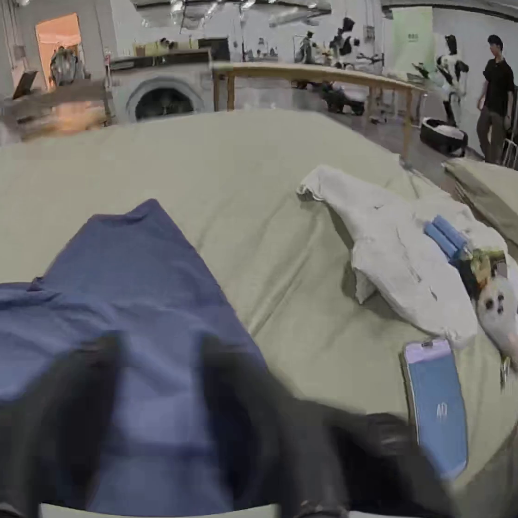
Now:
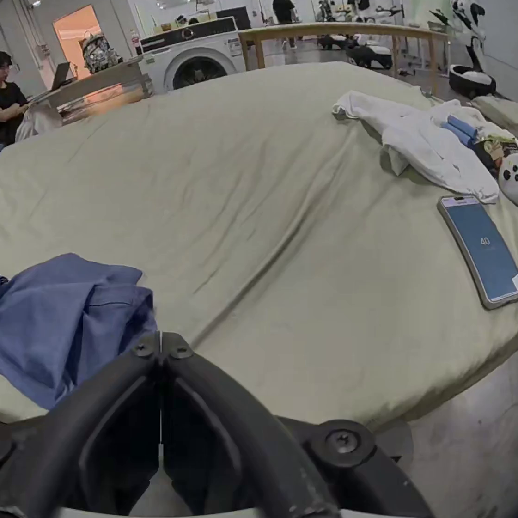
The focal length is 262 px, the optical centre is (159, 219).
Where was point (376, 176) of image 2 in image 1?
[335, 302]
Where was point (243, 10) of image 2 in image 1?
[224, 40]
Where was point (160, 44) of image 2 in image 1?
[129, 68]
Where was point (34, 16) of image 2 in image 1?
[18, 15]
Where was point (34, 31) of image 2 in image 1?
[16, 30]
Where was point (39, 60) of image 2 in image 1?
[14, 60]
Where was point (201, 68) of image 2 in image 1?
[169, 98]
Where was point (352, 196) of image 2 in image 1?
[299, 333]
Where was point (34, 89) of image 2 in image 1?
[2, 92]
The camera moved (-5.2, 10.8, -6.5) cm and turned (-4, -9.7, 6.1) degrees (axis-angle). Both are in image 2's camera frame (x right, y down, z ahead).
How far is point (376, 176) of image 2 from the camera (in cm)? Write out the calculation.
Match in image 1: (335, 302)
Lens distortion: too large to triangulate
Estimated depth ≈ 26.9 cm
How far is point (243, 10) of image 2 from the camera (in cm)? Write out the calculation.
Match in image 1: (224, 40)
Lens distortion: too large to triangulate
Estimated depth ≈ 588.8 cm
